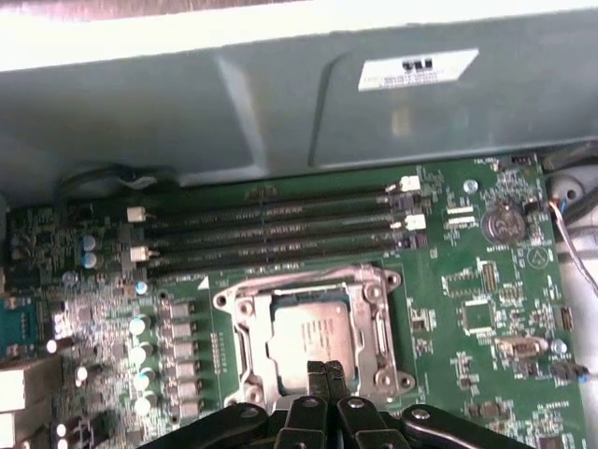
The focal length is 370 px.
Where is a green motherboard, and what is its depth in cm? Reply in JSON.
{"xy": [477, 309], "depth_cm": 20.4}
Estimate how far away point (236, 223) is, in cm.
20.4
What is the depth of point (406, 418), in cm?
10.4
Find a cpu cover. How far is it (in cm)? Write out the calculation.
Position in the image: (373, 322)
Edge pixels: (233, 339), (391, 332)
Span in pixels = sqrt((391 - 233)^2 + (339 - 332)^2) = 158 px
Real span ≈ 8.4 cm
Depth = focal length * real span / span in pixels = 370 * 8.4 / 158 = 19.7 cm
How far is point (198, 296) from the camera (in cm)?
20.2
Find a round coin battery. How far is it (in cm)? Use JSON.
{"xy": [505, 221], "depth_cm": 20.3}
